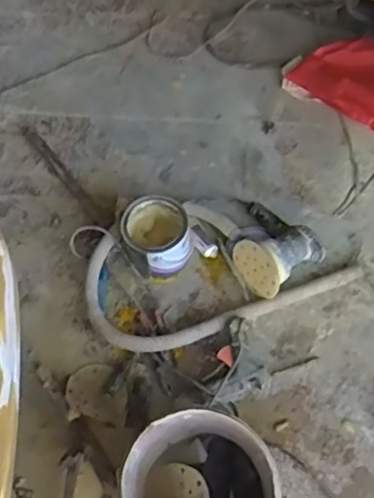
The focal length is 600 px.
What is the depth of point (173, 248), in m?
1.332
